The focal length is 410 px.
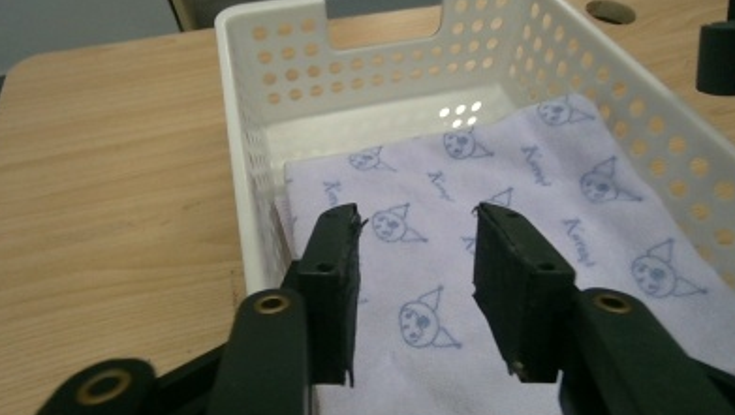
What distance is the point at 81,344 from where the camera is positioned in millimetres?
203

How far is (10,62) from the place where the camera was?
1.11m

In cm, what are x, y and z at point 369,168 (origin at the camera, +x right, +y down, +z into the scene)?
(0.1, -2.3, 23.6)

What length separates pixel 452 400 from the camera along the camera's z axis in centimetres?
16.4

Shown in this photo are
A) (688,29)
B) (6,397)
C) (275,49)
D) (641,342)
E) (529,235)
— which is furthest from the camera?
(688,29)

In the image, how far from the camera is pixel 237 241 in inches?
9.40

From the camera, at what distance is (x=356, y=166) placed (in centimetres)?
23.7

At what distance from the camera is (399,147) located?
0.25 metres

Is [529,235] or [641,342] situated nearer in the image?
[641,342]

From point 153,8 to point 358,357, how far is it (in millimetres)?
1296

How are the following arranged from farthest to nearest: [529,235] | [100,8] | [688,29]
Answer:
[100,8]
[688,29]
[529,235]

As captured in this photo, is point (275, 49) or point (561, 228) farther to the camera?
point (275, 49)

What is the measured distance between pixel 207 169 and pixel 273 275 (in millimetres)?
138

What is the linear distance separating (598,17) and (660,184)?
274mm

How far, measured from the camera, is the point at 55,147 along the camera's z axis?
28.7 centimetres

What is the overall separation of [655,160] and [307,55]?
21.2cm

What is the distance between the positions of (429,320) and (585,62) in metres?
0.18

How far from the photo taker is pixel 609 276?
19.4cm

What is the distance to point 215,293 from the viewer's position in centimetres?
21.9

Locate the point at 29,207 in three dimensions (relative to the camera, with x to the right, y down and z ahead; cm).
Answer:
(-21.0, 0.0, 25.5)

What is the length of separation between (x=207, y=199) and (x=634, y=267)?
0.24 metres

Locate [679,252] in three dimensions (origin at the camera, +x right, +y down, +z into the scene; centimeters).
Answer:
(14.8, 2.1, 18.9)

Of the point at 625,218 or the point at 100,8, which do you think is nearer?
the point at 625,218
